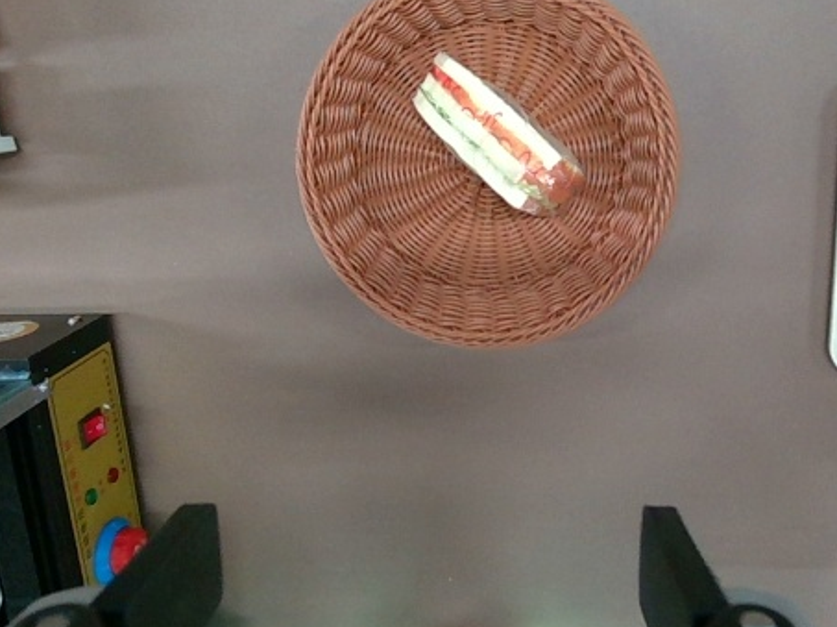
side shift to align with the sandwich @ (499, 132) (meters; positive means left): -0.022
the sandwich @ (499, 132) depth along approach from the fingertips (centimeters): 35.2
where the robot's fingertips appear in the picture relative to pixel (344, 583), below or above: above
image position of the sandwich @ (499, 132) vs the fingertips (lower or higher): higher
